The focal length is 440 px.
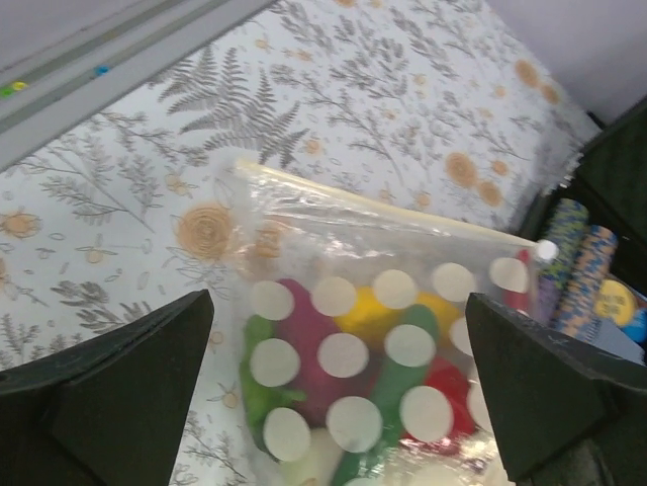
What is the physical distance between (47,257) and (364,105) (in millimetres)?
294

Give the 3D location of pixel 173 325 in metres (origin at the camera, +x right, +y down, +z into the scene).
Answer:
(-0.040, 0.022, 0.117)

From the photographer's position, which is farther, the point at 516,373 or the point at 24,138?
the point at 24,138

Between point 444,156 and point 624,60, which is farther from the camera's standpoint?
point 624,60

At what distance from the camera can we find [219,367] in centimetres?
30.4

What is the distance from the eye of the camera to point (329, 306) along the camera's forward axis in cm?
28.3

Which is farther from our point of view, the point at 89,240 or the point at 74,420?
the point at 89,240

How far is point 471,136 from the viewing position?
46.6 cm

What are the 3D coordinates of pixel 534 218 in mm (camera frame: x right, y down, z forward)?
(209, -25, 420)

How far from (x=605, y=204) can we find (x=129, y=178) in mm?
463

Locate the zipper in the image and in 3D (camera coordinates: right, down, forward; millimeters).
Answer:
[373,206], at (39, -29, 337)

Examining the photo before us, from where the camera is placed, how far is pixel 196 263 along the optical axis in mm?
320

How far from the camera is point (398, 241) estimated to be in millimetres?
318

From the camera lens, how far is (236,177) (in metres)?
0.351

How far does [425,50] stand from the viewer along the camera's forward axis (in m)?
0.480

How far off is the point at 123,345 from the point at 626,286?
517 mm

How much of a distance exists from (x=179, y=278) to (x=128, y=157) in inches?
3.86

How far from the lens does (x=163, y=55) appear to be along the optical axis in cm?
36.1
